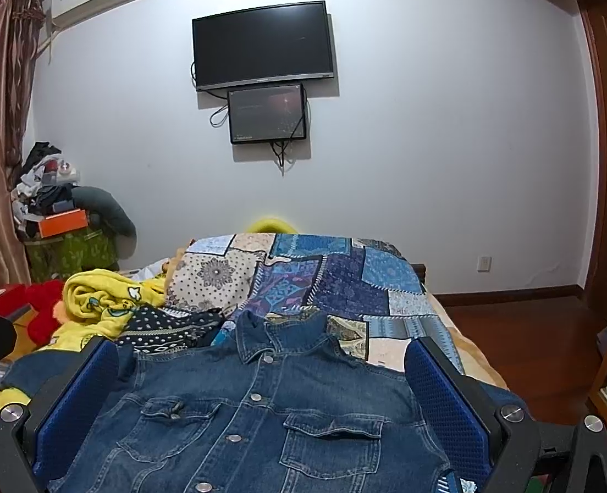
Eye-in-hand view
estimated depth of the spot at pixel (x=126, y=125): 172.4 cm
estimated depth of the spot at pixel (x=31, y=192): 153.1 cm
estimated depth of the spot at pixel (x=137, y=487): 26.3 cm
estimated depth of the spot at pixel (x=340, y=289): 87.6 cm
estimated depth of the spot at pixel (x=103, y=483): 26.2 cm
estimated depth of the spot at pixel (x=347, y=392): 49.0 cm
